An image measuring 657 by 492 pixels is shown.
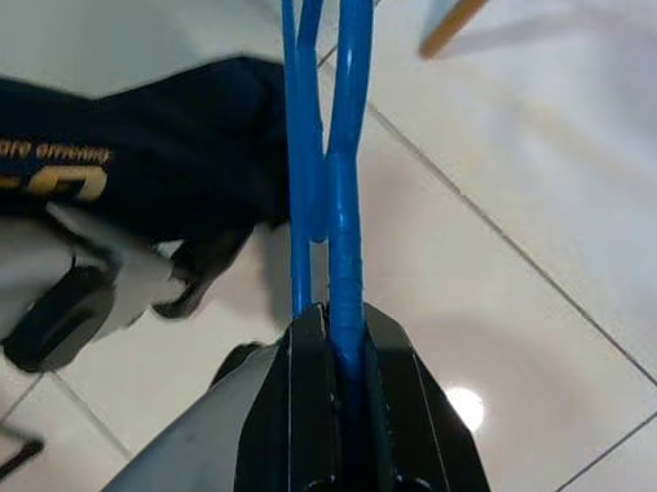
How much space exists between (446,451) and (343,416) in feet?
0.055

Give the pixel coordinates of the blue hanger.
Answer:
(349, 101)

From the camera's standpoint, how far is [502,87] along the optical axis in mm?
641

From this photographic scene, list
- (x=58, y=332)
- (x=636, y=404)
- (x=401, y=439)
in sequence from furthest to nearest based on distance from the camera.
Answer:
(x=636, y=404) > (x=58, y=332) > (x=401, y=439)

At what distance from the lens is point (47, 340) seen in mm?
299

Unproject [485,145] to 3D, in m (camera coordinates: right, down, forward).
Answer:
(0.191, -0.123, 0.645)

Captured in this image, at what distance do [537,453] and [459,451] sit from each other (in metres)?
0.658

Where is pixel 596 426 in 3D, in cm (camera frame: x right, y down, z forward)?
(32.0, 21.6, 63.4)

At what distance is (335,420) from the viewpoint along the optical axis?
70 mm

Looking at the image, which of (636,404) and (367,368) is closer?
(367,368)

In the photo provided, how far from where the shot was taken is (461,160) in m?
0.650

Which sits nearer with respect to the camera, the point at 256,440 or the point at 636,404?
the point at 256,440

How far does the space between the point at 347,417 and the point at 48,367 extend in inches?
11.95

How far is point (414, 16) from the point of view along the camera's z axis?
0.651 metres

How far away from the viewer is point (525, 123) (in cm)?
64.0

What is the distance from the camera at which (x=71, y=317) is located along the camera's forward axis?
30.7 cm

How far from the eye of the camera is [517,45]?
2.095 feet

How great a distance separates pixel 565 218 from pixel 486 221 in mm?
91
